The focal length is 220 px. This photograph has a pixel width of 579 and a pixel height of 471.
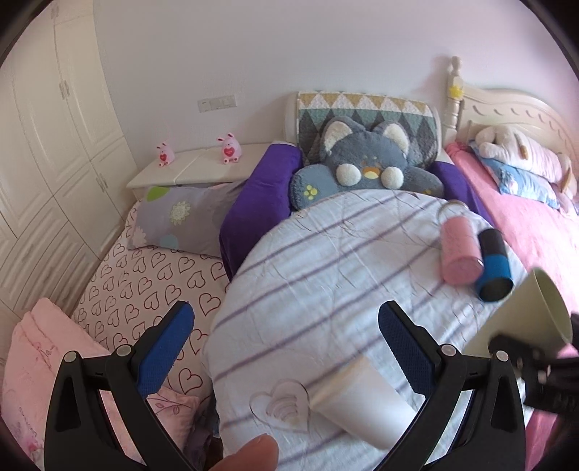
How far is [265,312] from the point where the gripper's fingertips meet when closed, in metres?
0.155

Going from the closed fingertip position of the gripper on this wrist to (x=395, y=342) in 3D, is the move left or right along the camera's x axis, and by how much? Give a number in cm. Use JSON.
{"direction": "right", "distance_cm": 5.2}

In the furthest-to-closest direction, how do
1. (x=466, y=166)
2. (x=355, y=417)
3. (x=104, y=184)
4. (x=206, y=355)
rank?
1. (x=104, y=184)
2. (x=466, y=166)
3. (x=206, y=355)
4. (x=355, y=417)

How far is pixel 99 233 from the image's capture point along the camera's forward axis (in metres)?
1.275

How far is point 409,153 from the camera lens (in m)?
0.793

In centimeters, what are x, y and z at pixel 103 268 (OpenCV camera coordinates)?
(-103.1, 16.9, 95.4)

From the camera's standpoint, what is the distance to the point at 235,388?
0.207m

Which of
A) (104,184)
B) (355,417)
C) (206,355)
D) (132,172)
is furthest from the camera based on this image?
(132,172)

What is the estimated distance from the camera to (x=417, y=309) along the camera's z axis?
0.247m

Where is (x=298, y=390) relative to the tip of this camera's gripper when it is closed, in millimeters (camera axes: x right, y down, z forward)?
(15, 129, 70)

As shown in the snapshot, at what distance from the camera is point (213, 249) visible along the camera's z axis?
0.906m

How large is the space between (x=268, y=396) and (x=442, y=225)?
348mm

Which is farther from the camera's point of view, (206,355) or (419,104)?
(419,104)

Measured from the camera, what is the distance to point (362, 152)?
0.790 meters

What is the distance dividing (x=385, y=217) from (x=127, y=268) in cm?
115.2

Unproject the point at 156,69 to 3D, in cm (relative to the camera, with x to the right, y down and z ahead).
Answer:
(-82.2, -109.0, 94.5)

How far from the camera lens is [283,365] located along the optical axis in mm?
223

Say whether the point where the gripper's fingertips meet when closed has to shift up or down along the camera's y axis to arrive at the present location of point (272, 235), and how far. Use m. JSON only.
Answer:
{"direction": "up", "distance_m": 0.040}

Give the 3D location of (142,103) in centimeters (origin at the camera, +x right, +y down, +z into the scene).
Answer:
(-101.9, -96.7, 113.4)

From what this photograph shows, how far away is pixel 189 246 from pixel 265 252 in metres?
0.702

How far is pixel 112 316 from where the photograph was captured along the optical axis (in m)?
0.742

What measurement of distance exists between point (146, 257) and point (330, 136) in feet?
3.398

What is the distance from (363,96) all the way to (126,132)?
5.730 ft

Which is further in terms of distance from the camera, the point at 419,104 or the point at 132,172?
the point at 132,172

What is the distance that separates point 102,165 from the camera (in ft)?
3.966

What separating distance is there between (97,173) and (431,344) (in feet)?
6.285

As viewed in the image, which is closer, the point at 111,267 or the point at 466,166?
the point at 466,166
